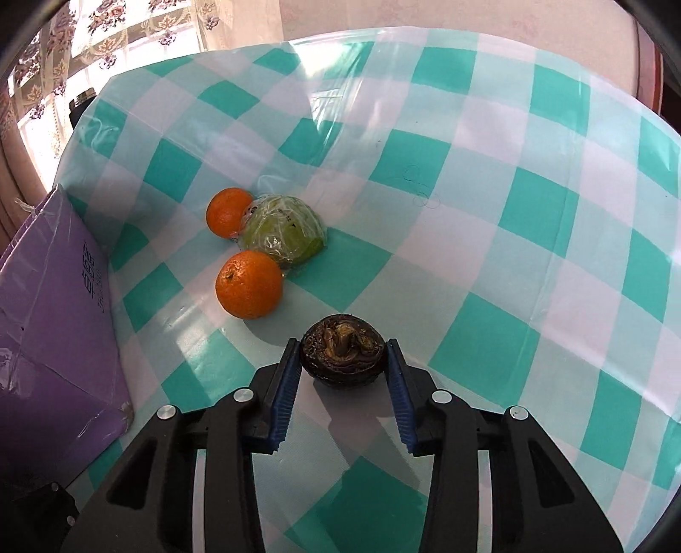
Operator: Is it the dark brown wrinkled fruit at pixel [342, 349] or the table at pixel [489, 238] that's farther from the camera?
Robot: table
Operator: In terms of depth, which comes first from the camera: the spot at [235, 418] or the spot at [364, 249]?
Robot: spot at [235, 418]
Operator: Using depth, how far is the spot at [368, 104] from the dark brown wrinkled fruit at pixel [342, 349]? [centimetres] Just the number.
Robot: 23.6
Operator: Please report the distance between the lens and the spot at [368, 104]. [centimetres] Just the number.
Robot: 21.8
